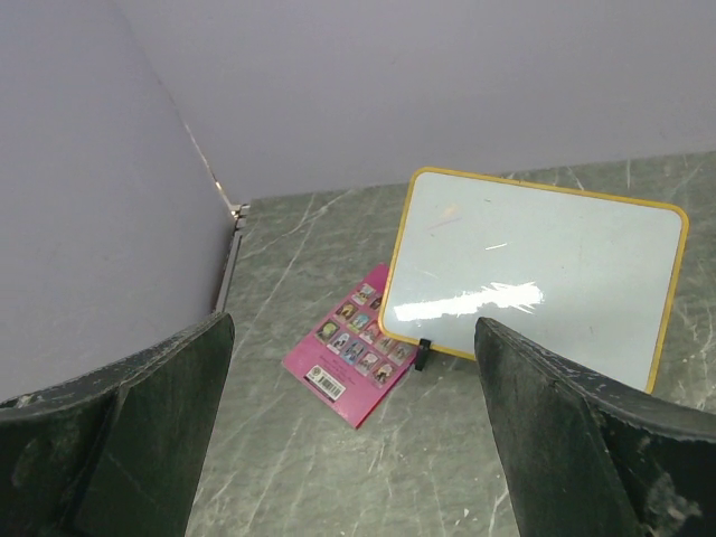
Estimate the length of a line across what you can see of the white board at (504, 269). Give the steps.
True span ≈ 29.8 cm
Opposite edges: (395, 249), (672, 300)
Apparent span = √((672 − 395)² + (300 − 249)²) = 282 px
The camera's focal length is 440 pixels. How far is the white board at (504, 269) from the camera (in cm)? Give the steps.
Distance from the camera = focal length × true span ÷ apparent span = 440 × 29.8 ÷ 282 = 46.5 cm
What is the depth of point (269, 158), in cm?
70.0
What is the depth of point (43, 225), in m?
0.382
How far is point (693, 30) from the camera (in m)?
0.534
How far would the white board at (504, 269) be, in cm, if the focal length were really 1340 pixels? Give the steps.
Distance from the camera = focal length × true span ÷ apparent span = 1340 × 29.8 ÷ 282 = 141.6 cm
